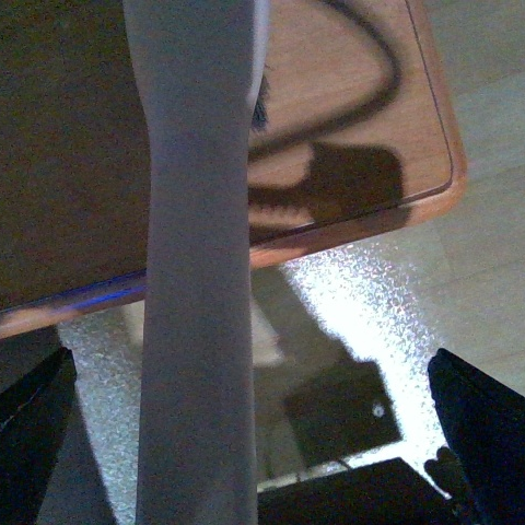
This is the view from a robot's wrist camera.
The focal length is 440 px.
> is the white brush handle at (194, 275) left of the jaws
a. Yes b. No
a. Yes
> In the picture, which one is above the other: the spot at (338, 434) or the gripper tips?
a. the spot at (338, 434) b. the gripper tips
b. the gripper tips
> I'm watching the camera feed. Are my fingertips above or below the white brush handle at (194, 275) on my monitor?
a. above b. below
b. below
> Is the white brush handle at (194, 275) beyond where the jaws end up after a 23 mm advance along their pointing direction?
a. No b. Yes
a. No
